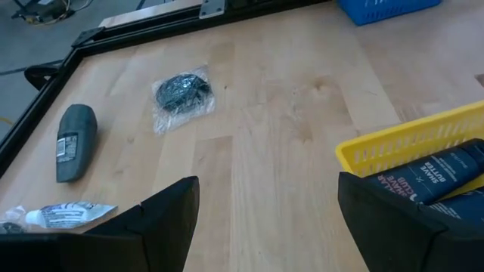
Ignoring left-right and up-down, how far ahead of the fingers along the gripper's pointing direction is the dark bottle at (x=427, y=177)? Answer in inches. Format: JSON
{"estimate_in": 3.2}
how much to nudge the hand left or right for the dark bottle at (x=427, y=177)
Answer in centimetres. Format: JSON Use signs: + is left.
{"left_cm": -14.2}
